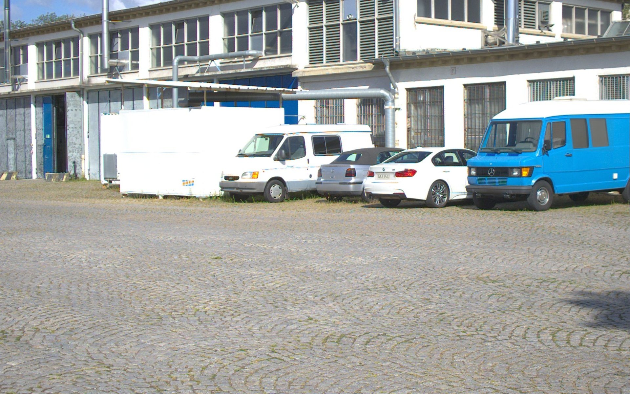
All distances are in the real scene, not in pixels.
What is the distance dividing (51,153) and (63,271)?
42.9 metres

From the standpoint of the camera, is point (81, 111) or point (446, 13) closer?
point (446, 13)

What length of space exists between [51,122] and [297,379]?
4895 centimetres

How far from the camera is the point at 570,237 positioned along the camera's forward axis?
59.0 feet

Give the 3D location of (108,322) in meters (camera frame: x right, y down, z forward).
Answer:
(-1.76, 1.11, 9.70)

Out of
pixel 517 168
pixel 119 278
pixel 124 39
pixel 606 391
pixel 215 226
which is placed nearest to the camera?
pixel 606 391

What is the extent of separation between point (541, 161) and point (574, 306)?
13.4 metres

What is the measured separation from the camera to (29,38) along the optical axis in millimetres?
55922

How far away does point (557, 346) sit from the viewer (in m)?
9.09

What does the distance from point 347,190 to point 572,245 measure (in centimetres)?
1263

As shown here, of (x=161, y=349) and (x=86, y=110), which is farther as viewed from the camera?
(x=86, y=110)

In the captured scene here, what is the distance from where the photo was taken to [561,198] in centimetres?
2451

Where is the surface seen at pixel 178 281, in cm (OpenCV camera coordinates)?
(-146, 96, 1225)

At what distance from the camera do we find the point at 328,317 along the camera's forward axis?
10352 millimetres

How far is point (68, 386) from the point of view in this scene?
24.2ft

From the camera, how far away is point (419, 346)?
9100 mm

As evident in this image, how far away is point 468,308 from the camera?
10.9 meters

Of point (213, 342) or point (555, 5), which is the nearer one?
point (213, 342)

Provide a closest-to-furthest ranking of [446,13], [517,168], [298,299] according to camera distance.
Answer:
[298,299]
[517,168]
[446,13]

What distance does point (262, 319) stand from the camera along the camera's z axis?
10109 mm

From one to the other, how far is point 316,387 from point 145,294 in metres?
4.24

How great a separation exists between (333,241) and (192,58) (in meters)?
27.5

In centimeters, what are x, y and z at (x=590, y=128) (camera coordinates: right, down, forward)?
(623, -144, 2522)
